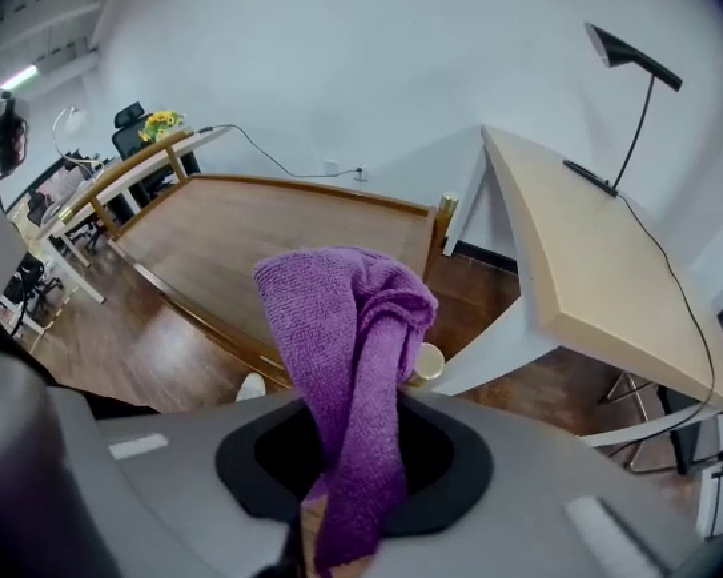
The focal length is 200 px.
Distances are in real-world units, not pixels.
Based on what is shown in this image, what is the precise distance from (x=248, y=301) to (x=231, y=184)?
1.145 feet

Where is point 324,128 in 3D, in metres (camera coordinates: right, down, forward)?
(-0.207, -0.879, 0.916)

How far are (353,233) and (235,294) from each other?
0.166 m

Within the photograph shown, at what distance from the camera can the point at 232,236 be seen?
0.268m

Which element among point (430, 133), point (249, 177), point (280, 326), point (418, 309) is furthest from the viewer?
point (430, 133)

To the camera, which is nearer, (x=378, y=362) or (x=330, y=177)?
(x=378, y=362)

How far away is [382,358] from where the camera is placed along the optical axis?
8.1 cm

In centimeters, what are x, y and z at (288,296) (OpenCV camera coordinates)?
(-2.8, 0.3, 7.4)

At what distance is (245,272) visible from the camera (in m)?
0.226

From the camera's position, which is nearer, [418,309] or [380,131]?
[418,309]

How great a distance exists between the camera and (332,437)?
7.4 cm

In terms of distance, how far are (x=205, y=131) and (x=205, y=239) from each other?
720 millimetres

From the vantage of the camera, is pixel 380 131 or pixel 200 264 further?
pixel 380 131

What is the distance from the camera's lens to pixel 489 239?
975 millimetres

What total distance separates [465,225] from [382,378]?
113.6cm

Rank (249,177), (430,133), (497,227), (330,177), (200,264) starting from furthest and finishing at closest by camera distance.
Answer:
(330,177)
(497,227)
(430,133)
(249,177)
(200,264)

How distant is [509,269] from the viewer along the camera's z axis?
3.378 feet

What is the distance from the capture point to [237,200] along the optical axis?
33.0 cm

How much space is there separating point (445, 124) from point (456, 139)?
0.080 m

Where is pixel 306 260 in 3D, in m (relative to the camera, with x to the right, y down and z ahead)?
(-0.022, -0.012, 0.079)

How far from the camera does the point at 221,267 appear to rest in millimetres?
233

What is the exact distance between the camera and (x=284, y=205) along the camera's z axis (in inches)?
12.17

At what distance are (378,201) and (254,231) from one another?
196mm
